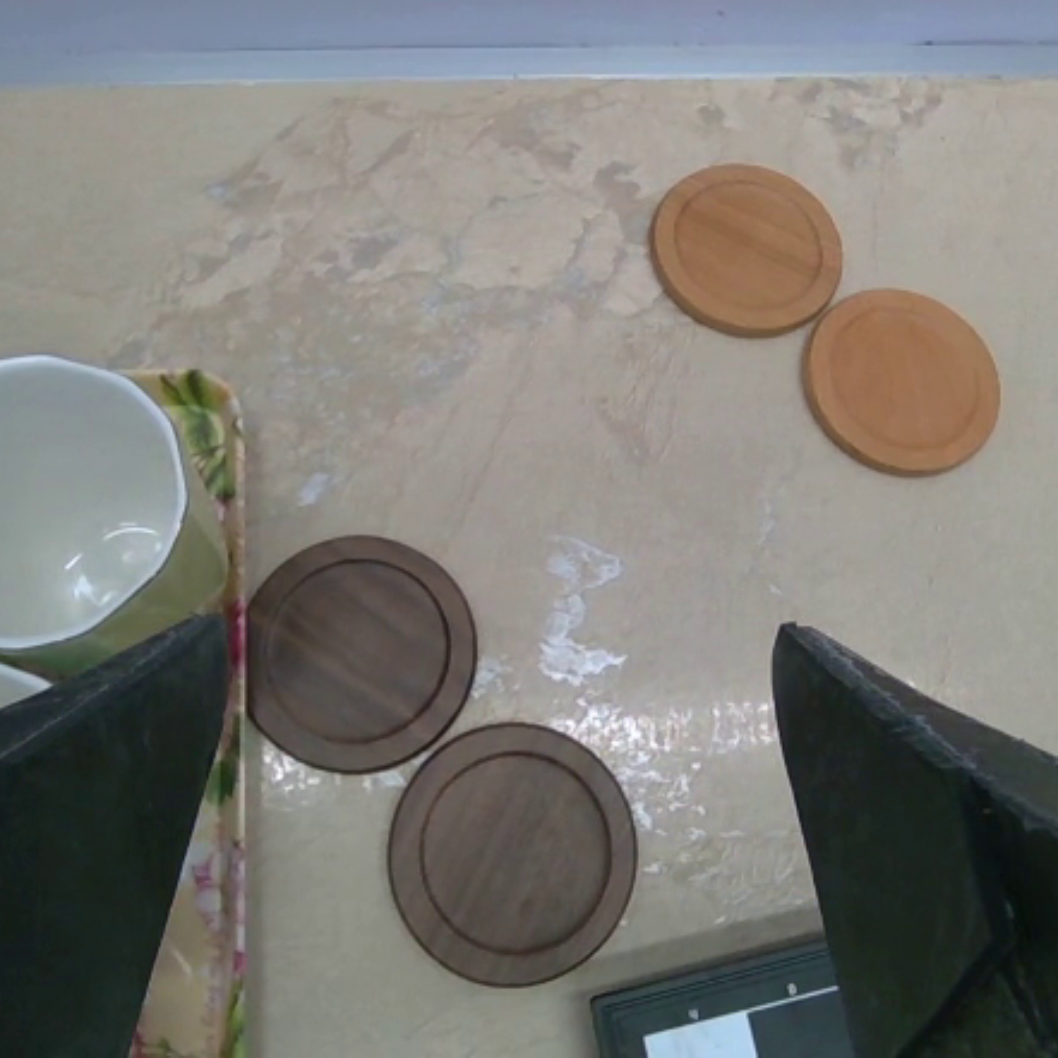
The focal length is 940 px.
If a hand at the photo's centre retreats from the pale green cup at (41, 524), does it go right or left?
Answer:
Right
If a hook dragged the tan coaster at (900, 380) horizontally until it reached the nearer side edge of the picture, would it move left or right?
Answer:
Right
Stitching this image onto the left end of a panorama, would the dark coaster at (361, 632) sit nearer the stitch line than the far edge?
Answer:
No
